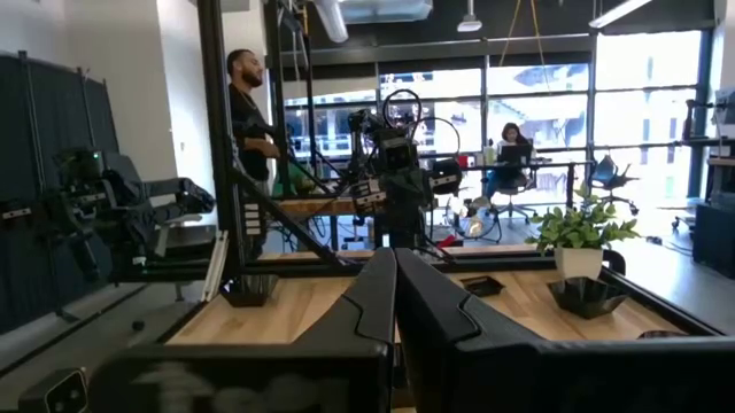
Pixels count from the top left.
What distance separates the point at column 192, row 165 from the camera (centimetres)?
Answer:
366.3 centimetres
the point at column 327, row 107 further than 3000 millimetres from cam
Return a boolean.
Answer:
True
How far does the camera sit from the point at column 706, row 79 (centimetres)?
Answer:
392.4 centimetres
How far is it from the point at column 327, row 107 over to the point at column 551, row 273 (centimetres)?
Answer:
376.8 centimetres
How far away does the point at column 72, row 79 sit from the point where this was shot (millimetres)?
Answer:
3018 millimetres
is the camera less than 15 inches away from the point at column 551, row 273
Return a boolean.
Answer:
False
